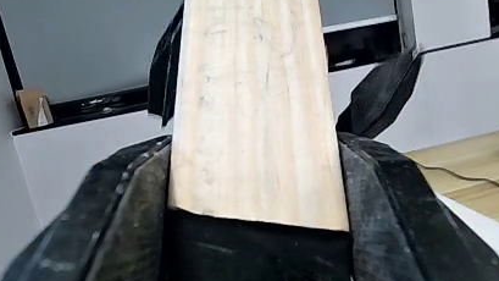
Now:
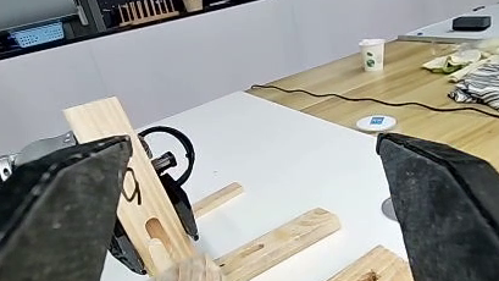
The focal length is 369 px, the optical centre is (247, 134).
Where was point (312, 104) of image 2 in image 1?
[460, 188]
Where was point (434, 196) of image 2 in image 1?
on the gripper
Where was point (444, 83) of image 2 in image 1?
out of view
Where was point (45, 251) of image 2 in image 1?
on the gripper
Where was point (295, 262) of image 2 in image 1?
out of view
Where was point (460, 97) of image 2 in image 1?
out of view
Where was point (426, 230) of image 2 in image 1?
on the gripper
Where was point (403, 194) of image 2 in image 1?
on the gripper
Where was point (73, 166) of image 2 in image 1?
on the gripper
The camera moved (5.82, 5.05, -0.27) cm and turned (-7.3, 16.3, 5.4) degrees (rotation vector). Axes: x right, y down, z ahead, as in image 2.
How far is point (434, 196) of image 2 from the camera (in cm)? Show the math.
Same point in image 1: it moves with the camera, so can't triangulate
Depth by eye ~ 7.2 cm
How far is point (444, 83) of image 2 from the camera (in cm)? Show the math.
Same point in image 1: out of view, so can't triangulate
Depth by eye ~ 83.8 cm
